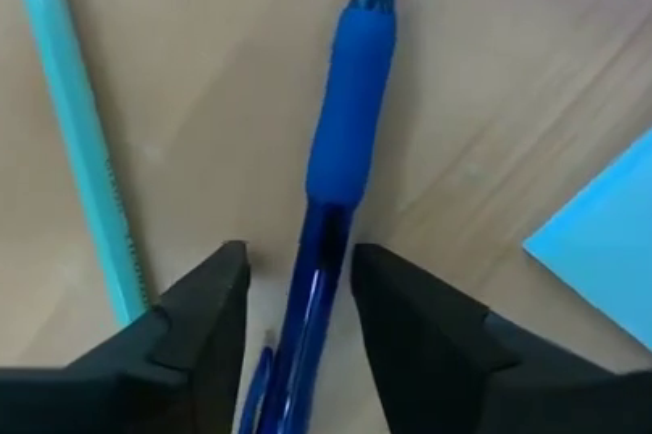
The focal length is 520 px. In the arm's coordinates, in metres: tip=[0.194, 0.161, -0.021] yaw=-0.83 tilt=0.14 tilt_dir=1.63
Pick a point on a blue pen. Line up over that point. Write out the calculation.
Blue pen: pixel (336, 189)
Spot straight below the gripper: (312, 267)
Error right in the picture ≈ 0.004 m
Error up in the picture ≈ 0.021 m
Picture right, in the arm's axes = (cos(yaw), sin(yaw)) = (cos(-0.83), sin(-0.83)) = (0.675, -0.738)
Picture up, in the arm's axes = (-sin(yaw), cos(yaw)) = (0.738, 0.675)
Move = error right × picture right + error up × picture up = 0.004 × (0.675, -0.738) + 0.021 × (0.738, 0.675) = (0.018, 0.011) m
Target = tip + move = (0.194, 0.161) + (0.018, 0.011) = (0.212, 0.172) m
Length of the move = √(0.018² + 0.011²) = 0.021 m
Lined up to begin with (within 0.02 m)? 0.021 ≥ 0.02, so no
